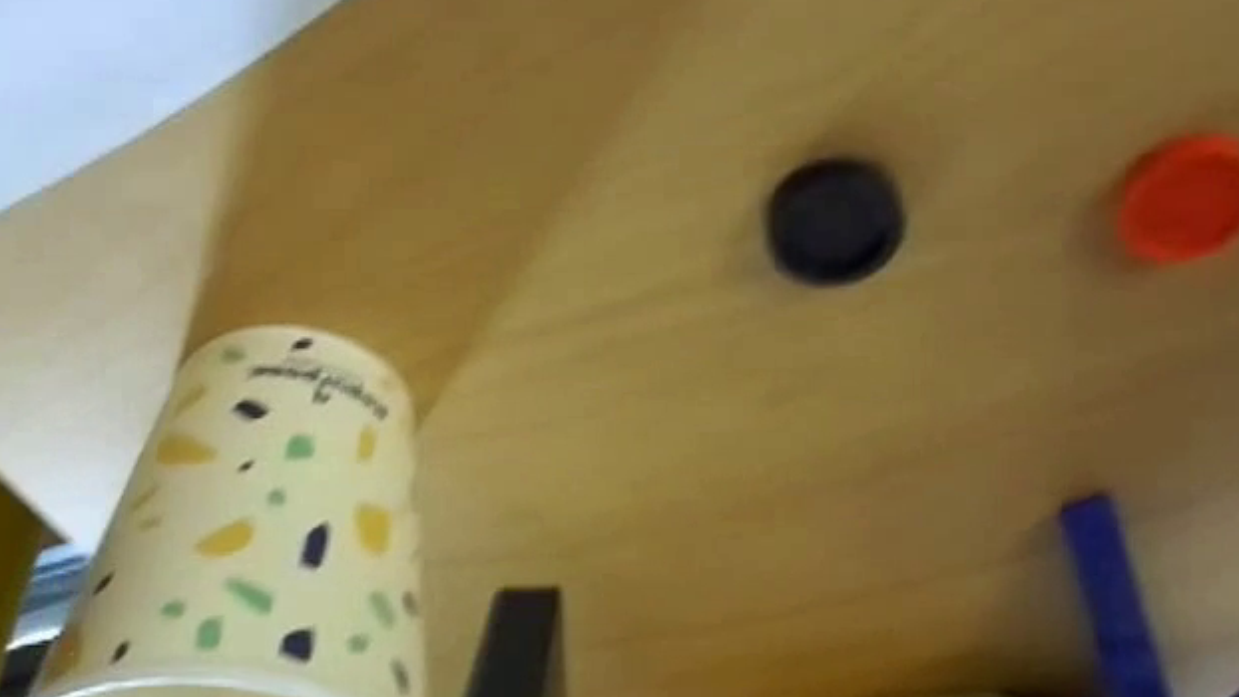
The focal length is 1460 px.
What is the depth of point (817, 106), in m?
0.313
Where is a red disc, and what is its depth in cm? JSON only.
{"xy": [1190, 196], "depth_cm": 32.7}
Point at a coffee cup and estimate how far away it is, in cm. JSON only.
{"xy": [263, 548], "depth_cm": 29.6}
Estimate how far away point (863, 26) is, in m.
0.300
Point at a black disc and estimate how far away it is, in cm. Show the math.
Position in the image: (837, 222)
Edge pixels: (765, 237), (903, 206)
Span in the image = √((903 - 765)² + (237 - 206)²) = 141 px
True span ≈ 3.1 cm
Depth = focal length · true span / span in the image = 1460 · 3.1 / 141 = 32.1 cm
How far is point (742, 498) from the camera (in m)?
0.406
